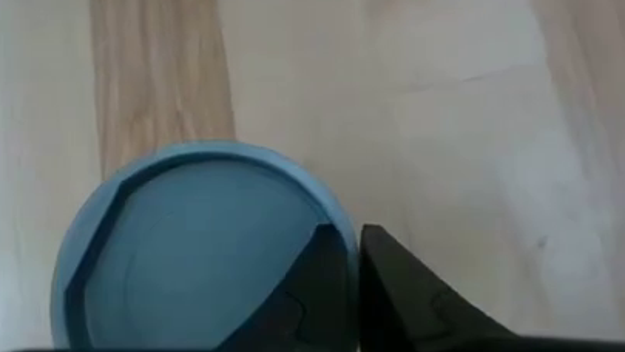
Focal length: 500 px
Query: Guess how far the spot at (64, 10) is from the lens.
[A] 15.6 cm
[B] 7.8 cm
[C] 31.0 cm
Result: [A]
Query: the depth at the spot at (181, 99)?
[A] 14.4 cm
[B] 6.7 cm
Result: [A]
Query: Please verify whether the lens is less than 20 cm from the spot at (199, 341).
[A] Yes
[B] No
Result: [A]
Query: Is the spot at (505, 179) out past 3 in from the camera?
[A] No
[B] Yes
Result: [B]
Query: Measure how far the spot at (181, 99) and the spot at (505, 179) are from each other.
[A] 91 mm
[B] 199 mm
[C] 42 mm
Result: [A]
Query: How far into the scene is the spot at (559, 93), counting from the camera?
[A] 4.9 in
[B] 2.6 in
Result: [A]
